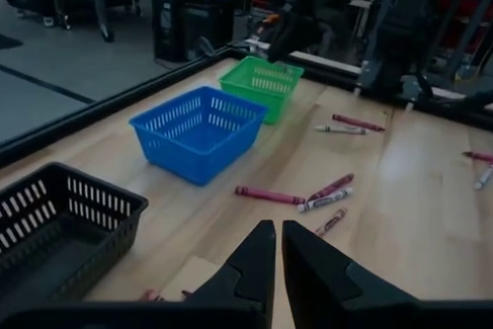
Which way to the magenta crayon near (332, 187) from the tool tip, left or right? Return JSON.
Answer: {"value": "right"}
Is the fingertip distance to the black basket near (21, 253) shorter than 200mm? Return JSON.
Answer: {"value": false}
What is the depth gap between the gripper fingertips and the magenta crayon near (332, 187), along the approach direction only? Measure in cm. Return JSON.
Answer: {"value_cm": 28.8}
